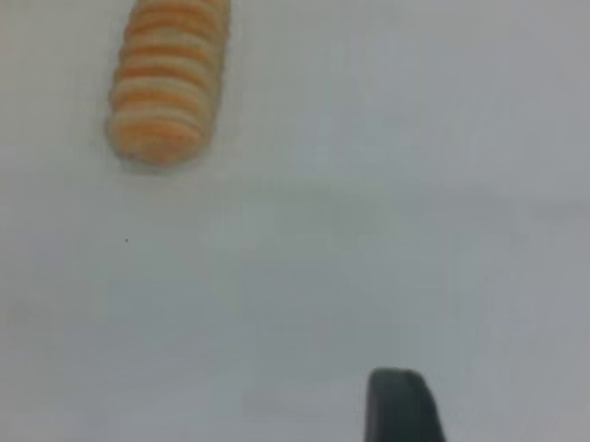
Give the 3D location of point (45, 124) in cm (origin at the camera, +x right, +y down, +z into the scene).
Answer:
(-15.0, -5.8, 50.2)

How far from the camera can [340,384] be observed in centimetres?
43.7

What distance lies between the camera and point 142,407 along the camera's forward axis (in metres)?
0.421

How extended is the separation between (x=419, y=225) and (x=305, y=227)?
0.065 m

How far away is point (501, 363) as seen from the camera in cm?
44.9

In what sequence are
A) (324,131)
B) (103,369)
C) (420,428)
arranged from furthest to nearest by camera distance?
1. (324,131)
2. (103,369)
3. (420,428)

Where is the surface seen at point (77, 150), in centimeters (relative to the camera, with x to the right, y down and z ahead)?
(-12.9, -4.2, 49.4)

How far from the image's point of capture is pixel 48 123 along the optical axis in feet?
1.650

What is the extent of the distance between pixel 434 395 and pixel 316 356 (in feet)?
0.204

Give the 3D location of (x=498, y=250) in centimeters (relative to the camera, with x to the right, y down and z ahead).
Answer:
(11.3, 1.7, 48.3)

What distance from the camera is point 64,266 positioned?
1.493ft

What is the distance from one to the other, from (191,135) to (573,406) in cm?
24.5

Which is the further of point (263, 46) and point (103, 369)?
point (263, 46)

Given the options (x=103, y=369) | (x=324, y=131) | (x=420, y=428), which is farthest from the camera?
(x=324, y=131)

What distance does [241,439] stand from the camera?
1.372ft

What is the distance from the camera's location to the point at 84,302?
44.6 centimetres

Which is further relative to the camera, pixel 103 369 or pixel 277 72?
pixel 277 72

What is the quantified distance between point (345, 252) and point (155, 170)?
0.121 meters

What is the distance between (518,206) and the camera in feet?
1.636

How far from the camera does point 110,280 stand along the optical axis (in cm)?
45.4

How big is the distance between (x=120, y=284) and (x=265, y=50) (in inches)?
7.37

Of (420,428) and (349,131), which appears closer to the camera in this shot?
(420,428)

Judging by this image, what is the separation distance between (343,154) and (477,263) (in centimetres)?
10.0
